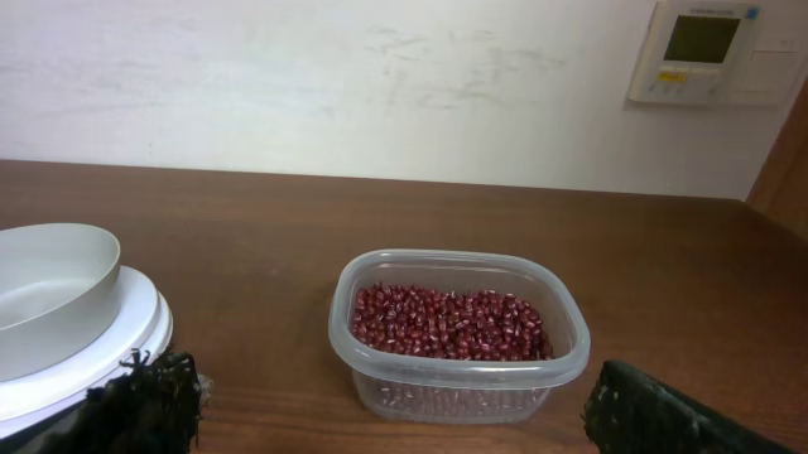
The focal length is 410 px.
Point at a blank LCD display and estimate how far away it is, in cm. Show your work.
Position in the image: (702, 35)
Edges: (670, 37), (731, 41)
Size in the image = √((731 − 670)² + (41 − 37)²) = 61 px
Physical size ≈ 8.0 cm
Distance = focal length × physical size / size in the image = 410 × 8.0 / 61 = 53.8 cm
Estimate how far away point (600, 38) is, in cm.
53.2
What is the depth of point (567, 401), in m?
0.29
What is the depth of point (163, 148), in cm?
60.5
